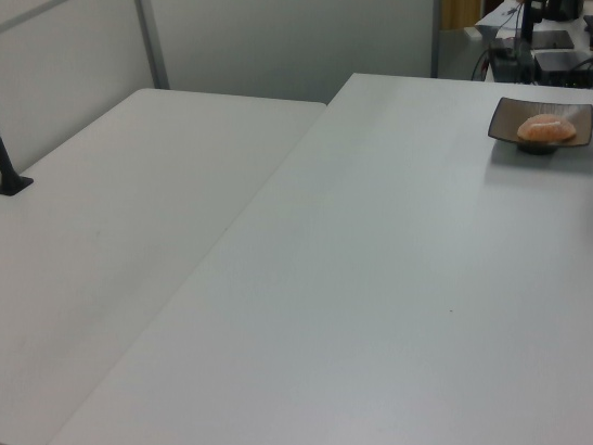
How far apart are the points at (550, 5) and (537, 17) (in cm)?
10.1
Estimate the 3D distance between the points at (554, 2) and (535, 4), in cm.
10.2
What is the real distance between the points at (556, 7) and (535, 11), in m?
0.10
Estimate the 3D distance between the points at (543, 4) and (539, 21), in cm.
2.7
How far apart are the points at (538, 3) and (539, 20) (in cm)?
2.9
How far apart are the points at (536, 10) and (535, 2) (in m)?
0.01
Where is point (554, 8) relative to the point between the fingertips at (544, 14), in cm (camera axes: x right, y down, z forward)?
2.7, -2.1, 2.6
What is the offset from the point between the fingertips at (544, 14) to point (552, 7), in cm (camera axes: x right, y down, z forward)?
2.3, -2.4, 2.8
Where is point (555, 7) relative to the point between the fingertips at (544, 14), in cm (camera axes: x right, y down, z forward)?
2.8, -2.2, 2.4
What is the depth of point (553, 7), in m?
1.19
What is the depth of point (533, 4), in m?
1.11
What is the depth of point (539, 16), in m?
1.13
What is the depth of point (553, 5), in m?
1.19
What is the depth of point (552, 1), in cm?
119.1
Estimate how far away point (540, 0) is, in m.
1.10
